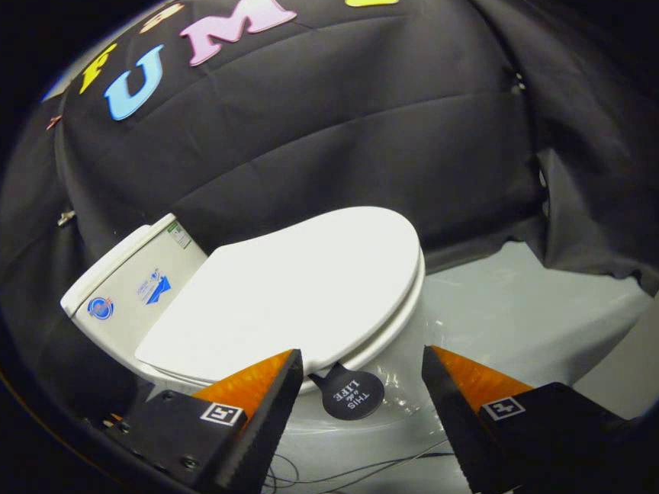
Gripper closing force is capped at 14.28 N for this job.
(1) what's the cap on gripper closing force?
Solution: 14.28 N
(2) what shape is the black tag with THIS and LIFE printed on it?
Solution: Round, with a strap-like tab
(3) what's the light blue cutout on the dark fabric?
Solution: A letter U
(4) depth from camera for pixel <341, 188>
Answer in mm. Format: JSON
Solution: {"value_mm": 707}
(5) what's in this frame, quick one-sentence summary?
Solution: A white toilet with its lid closed sits on a pale, shiny floor in front of black fabric hung with colorful letters, with the gripper's black and orange fingers in the foreground.
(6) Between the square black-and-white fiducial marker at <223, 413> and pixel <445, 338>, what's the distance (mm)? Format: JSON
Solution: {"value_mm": 663}
